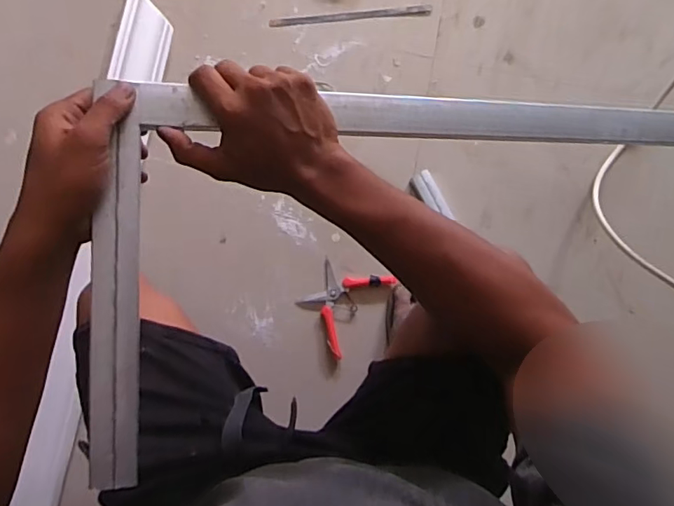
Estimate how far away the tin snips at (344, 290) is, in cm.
90.8
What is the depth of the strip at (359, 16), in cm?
95.8
